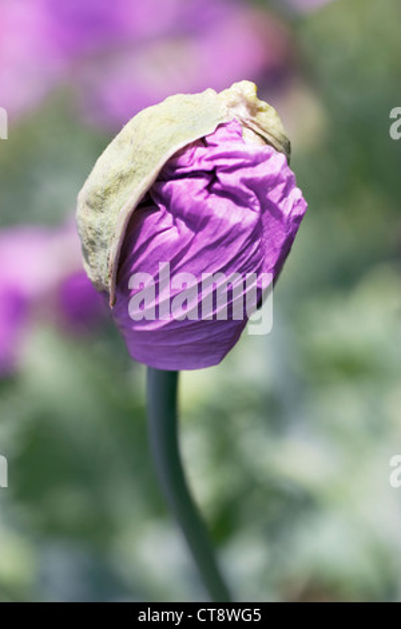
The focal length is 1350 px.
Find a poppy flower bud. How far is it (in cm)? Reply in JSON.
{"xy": [190, 224], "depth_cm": 14.0}
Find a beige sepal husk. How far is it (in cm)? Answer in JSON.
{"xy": [149, 161], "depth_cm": 13.9}
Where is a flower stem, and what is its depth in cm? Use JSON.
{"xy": [177, 478], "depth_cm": 16.8}
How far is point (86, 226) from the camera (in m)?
0.145
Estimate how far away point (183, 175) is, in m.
0.139
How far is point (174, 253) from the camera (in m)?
0.141
